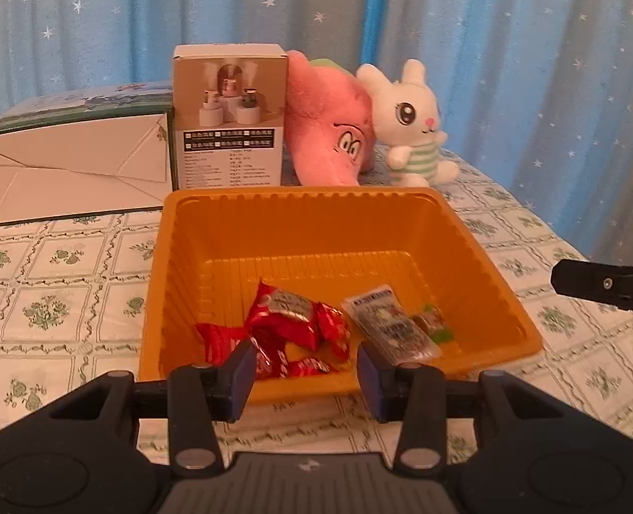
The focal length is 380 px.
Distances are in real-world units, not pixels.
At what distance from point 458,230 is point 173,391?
315 mm

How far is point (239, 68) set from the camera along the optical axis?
39.4 cm

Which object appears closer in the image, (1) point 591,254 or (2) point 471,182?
(2) point 471,182

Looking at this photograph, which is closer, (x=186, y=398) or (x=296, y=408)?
(x=186, y=398)

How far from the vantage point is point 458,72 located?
66.5 centimetres

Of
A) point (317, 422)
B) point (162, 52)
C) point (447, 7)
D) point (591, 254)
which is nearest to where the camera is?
point (317, 422)

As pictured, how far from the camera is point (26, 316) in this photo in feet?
0.92

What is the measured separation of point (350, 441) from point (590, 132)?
2.904 feet

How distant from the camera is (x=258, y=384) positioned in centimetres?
20.1

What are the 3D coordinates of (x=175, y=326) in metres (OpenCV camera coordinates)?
(-0.096, 0.047, 0.246)

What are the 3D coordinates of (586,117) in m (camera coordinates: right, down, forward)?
(0.624, -0.320, 0.680)

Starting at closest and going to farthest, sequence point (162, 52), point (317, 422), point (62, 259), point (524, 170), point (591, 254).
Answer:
point (317, 422)
point (62, 259)
point (162, 52)
point (524, 170)
point (591, 254)

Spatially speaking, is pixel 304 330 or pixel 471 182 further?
pixel 471 182

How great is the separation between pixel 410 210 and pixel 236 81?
0.24 meters

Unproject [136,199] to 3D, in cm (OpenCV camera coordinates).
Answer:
(-21.9, -7.0, 42.7)

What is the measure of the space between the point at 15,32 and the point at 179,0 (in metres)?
0.40

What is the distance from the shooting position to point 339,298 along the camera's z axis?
0.35 metres

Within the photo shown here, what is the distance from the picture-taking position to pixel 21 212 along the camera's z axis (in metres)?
0.38

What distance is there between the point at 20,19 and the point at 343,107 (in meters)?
0.75

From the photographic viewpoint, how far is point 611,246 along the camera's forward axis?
949 mm

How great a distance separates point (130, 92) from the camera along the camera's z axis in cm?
44.8

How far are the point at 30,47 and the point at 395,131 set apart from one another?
0.79 metres

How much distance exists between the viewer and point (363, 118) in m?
0.49
